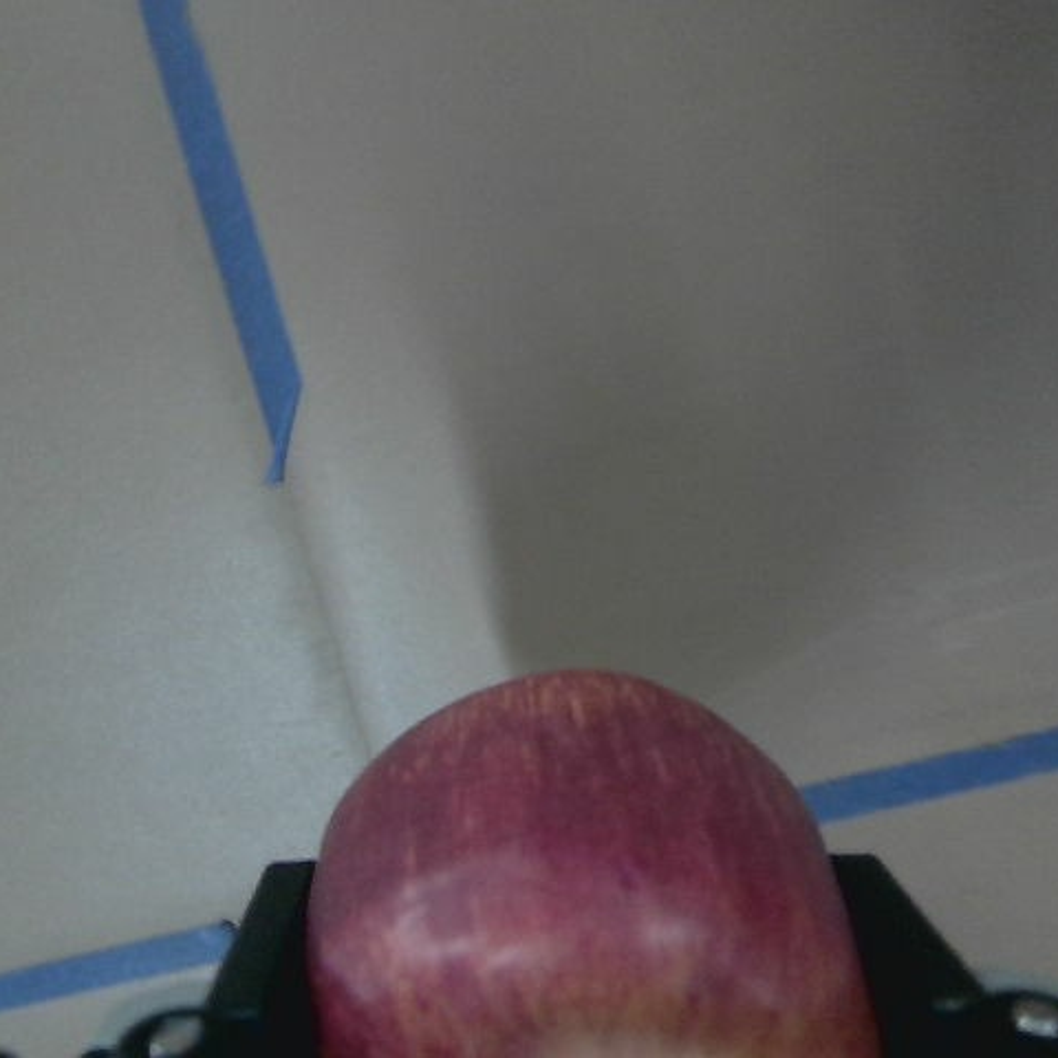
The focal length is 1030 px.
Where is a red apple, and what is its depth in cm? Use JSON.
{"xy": [571, 869], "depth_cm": 12.3}
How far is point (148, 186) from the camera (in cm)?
20.5
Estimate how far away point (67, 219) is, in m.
0.207
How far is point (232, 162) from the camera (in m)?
0.202
